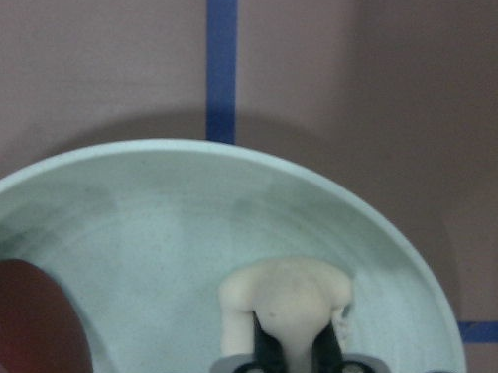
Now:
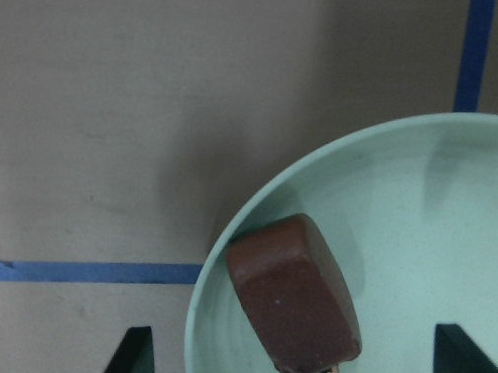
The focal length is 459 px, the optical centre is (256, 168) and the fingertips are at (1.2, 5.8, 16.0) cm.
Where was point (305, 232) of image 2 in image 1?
out of view
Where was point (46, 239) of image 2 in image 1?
out of view
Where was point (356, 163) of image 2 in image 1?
[86, 196]
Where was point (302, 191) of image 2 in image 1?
[23, 231]
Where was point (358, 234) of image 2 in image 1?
[110, 280]
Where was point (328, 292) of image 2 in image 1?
out of view
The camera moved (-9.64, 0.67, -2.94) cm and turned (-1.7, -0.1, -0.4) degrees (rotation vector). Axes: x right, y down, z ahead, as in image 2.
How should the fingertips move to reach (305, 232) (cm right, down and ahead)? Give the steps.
Same point in image 1: out of view, so can't triangulate
Depth ≈ 16.0 cm
Right of the camera = (x − centre x) × depth / focal length = (305 − 256) × 16.0 / 459 = 1.7 cm
Down from the camera = (y − centre y) × depth / focal length = (232 − 168) × 16.0 / 459 = 2.2 cm
Offset = (right, down, depth) − fingertips = (1.7, 2.2, 16.0) − (1.2, 5.8, 16.0) = (0.5, -3.6, 0.0) cm
Would the fingertips close on that exact spot? no
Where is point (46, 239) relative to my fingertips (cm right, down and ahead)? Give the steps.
Same point in image 1: out of view, so can't triangulate
Depth ≈ 19.8 cm
Right of the camera = (x − centre x) × depth / focal length = (46 − 256) × 19.8 / 459 = -9.1 cm
Down from the camera = (y − centre y) × depth / focal length = (239 − 168) × 19.8 / 459 = 3.1 cm
Offset = (right, down, depth) − fingertips = (-9.1, 3.1, 19.8) − (1.2, 5.8, 16.0) = (-10.3, -2.7, 3.8) cm
Would the fingertips close on that exact spot? no
